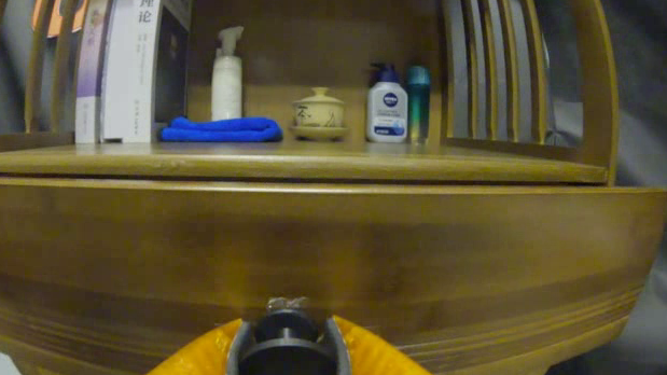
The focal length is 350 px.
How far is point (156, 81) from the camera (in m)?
0.368
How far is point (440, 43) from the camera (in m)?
0.496
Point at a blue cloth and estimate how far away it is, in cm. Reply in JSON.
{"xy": [237, 129], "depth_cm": 39.3}
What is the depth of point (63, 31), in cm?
30.1
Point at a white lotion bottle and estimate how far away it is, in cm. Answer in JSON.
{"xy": [227, 81], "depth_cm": 47.2}
